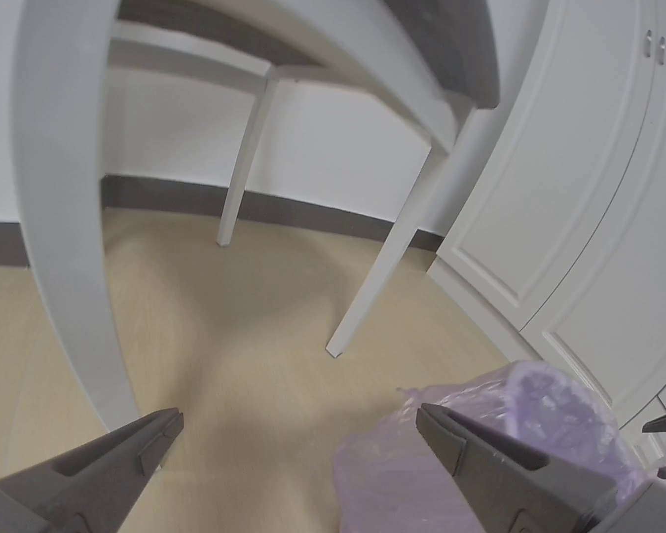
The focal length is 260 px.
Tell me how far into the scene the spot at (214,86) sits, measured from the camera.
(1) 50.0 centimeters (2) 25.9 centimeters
(1) 50.0 centimeters
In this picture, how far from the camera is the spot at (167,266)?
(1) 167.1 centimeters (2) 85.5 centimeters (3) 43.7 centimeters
(3) 43.7 centimeters
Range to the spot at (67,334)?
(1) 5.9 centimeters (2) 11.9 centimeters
(1) 5.9 centimeters
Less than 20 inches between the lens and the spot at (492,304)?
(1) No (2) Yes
(1) No
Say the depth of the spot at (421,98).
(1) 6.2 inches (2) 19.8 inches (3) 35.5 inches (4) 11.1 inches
(1) 6.2 inches
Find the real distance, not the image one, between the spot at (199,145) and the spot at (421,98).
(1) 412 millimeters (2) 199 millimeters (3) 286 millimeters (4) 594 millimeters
(4) 594 millimeters
